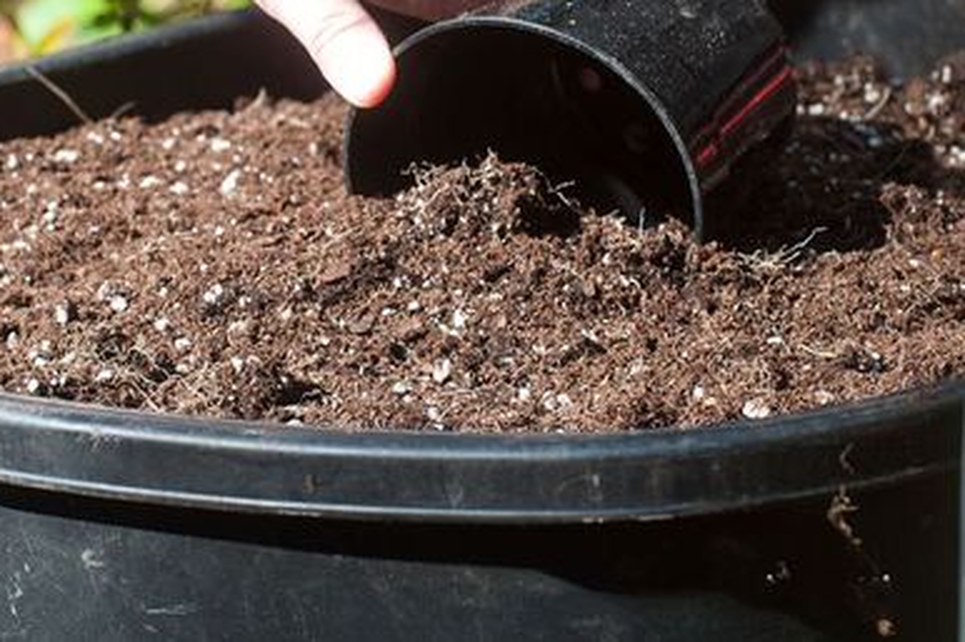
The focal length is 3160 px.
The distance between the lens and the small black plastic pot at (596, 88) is 0.98 meters.
